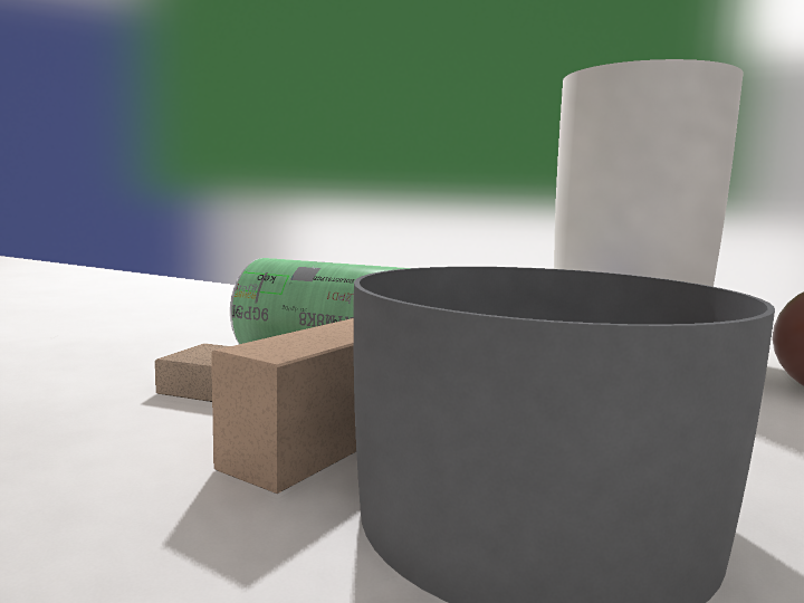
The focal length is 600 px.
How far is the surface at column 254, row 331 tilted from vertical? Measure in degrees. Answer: 16°
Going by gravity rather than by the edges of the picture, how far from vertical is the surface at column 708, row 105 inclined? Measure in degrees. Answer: 0°
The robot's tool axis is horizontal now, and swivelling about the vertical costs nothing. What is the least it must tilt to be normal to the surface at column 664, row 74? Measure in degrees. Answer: 0°
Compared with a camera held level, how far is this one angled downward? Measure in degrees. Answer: 9°
